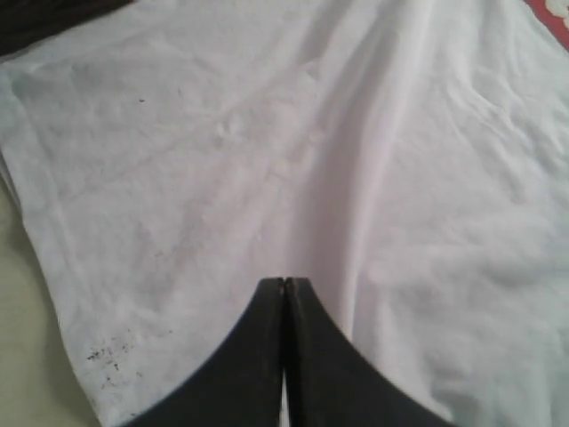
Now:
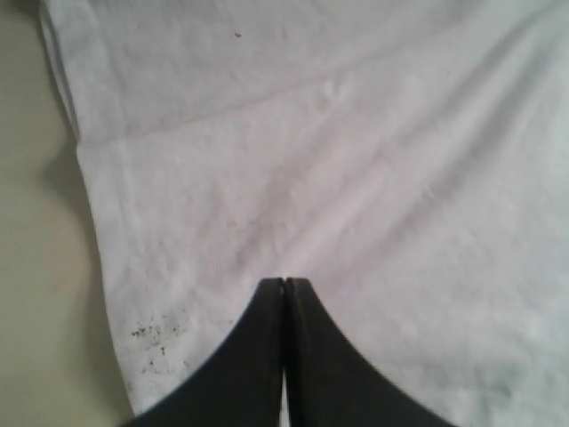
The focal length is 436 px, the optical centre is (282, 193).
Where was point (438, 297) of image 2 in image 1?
hidden
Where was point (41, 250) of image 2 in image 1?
out of view
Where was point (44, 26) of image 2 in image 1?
out of view
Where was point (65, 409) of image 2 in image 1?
out of view
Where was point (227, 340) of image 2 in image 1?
on the gripper
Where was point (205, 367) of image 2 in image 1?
on the gripper
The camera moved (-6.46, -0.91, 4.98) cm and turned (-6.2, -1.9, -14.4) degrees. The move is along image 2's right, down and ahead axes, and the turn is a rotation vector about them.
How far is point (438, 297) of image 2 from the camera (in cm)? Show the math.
Same point in image 1: hidden, so can't triangulate
Depth ≈ 21.6 cm
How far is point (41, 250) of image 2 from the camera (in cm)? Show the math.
Same point in image 1: out of view, so can't triangulate
Depth ≈ 20.5 cm
